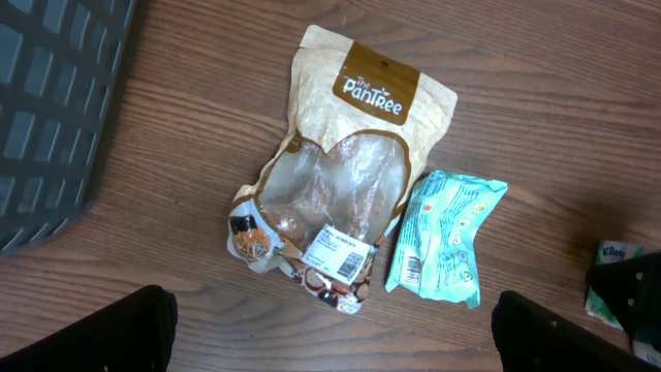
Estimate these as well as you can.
### Which way should the teal packet @ (452, 202) slide to get farther from the centre of the photo, right or left?
right

### In the camera image, which one lacks the other on its right side: the brown Pantree pouch or the teal packet @ (452, 202)?
the teal packet

